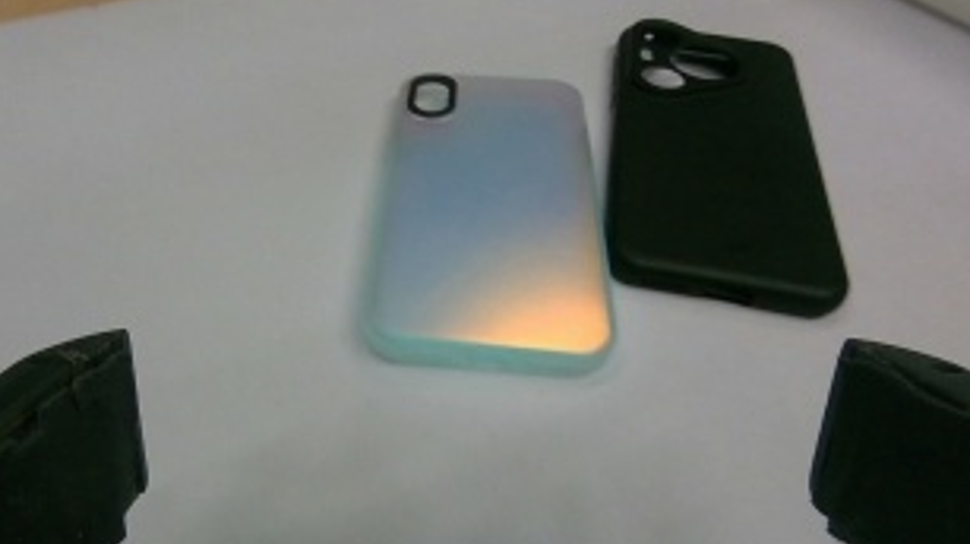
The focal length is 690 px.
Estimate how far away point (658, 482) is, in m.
0.180
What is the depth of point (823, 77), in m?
0.311
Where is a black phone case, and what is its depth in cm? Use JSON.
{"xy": [718, 216], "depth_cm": 23.2}
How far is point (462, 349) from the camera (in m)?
0.201
